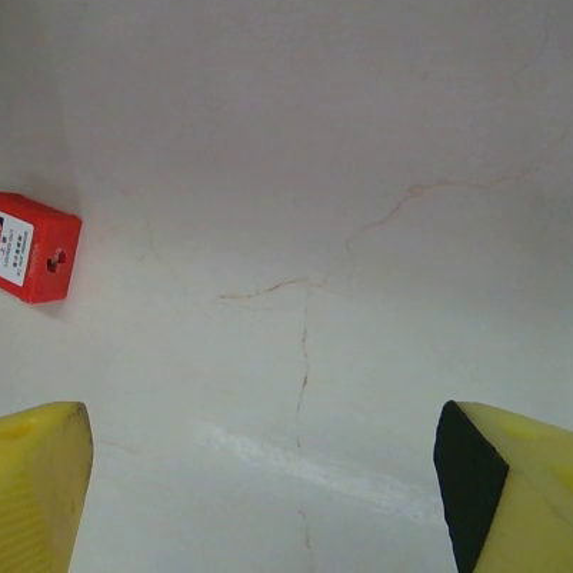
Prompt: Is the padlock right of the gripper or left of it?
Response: Left for the padlock.

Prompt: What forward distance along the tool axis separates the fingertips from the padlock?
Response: 0.137 m more.

